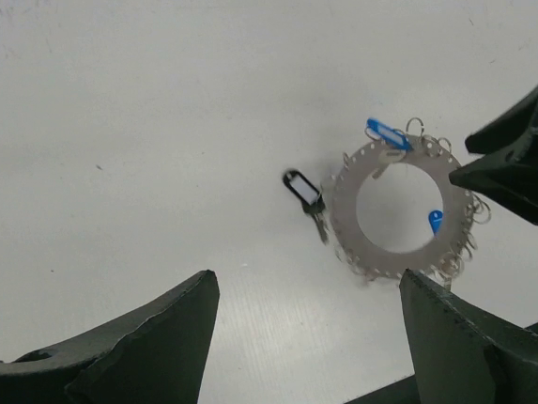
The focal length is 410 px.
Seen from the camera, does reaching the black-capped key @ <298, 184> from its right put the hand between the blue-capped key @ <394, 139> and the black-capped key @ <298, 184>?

Yes.

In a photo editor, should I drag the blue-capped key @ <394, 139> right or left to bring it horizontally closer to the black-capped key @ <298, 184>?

Left.

